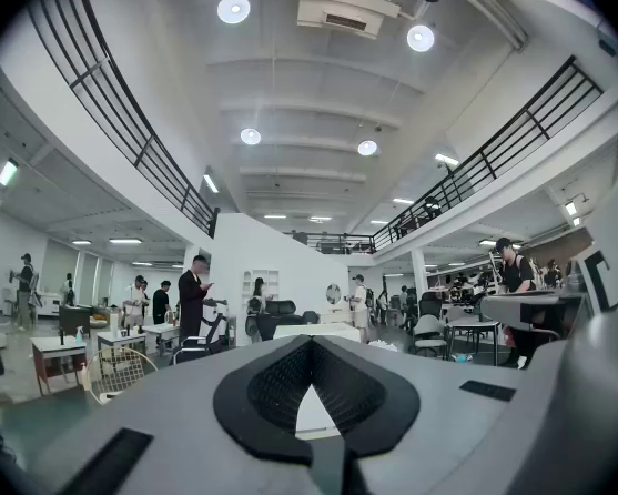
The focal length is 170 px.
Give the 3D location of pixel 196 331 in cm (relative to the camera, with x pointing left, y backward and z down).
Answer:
(158.8, -195.9, 118.0)

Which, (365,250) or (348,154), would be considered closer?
(348,154)

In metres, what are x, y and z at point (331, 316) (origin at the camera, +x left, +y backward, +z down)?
(-0.600, -4.303, 1.882)

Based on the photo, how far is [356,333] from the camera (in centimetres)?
78.9

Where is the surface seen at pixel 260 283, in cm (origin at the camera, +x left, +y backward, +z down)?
(111.8, -370.0, 82.5)

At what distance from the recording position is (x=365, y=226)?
31.004 feet

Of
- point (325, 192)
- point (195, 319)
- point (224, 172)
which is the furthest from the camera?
point (325, 192)

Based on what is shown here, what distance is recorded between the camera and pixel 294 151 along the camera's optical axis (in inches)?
225.60

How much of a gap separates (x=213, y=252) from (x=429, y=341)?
546.7 cm

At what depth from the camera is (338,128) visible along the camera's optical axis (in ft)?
15.864

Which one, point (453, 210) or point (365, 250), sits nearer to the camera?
point (453, 210)

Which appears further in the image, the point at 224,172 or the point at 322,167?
the point at 322,167

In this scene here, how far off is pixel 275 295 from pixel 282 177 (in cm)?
501.9

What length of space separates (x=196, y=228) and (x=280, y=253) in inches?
92.46

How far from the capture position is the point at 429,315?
7.331ft

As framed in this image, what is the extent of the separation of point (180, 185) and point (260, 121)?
324.2 centimetres

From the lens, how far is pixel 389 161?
543.7 cm

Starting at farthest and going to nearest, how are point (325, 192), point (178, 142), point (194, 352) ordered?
1. point (325, 192)
2. point (178, 142)
3. point (194, 352)

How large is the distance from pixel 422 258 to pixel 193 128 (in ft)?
23.295

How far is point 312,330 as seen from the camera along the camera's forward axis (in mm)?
872

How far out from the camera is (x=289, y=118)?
4.482 m

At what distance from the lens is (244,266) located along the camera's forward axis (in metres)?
4.508

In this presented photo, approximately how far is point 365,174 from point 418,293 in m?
5.346
